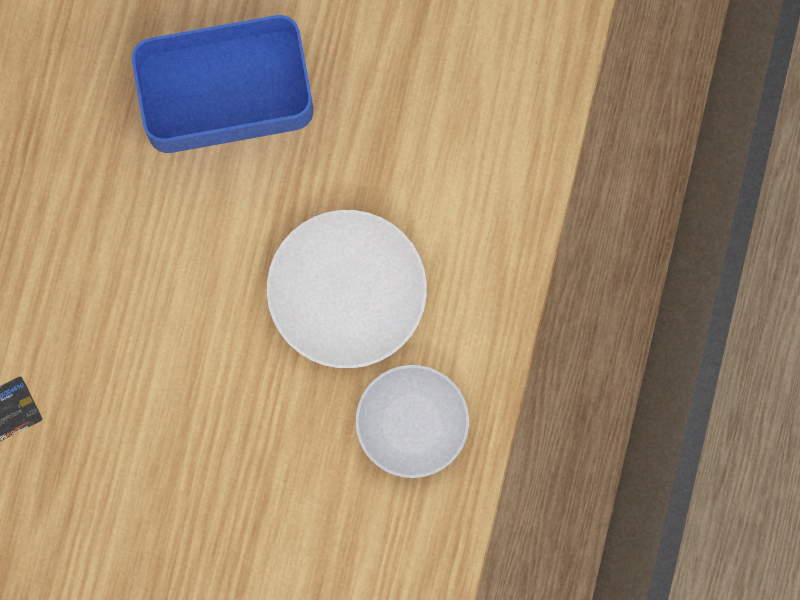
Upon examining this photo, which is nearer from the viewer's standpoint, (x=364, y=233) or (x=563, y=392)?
(x=364, y=233)

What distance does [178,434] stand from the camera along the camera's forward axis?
3319mm

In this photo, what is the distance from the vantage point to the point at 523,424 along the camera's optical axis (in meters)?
4.220

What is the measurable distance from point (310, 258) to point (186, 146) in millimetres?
180

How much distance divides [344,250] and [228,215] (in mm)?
132

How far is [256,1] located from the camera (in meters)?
3.385

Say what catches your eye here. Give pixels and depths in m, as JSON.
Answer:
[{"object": "bowl", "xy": [412, 421], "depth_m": 3.316}]

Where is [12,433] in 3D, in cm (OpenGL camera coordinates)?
(-41.5, -14.3, -332.0)

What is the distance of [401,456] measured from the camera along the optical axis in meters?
3.308

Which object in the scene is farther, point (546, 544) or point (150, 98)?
point (546, 544)

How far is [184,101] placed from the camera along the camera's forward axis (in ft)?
11.045

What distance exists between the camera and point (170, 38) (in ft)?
10.881

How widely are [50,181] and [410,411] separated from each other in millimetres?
464

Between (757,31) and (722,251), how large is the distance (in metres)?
0.395

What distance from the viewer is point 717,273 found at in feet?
10.299

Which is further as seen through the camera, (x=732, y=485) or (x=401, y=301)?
(x=732, y=485)

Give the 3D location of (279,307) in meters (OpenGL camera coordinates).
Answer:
(-0.129, -0.008, -3.315)

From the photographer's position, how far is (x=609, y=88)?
4.283 meters
